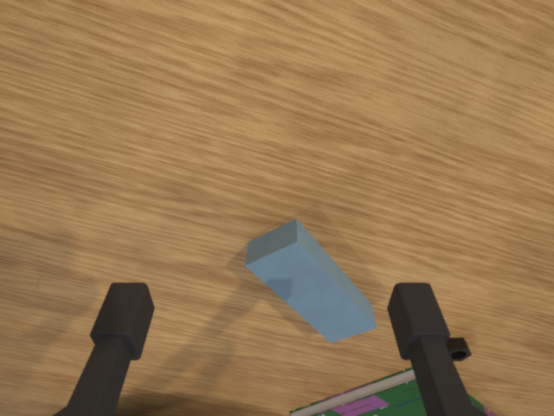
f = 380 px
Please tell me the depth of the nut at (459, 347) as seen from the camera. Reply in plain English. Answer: The camera sees the nut at (459, 347) at a depth of 24.7 centimeters.
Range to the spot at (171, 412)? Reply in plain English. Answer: The spot at (171, 412) sits 34.1 centimeters from the camera.
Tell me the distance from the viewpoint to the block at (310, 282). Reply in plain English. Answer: The block at (310, 282) lies at roughly 19.4 centimeters from the camera.
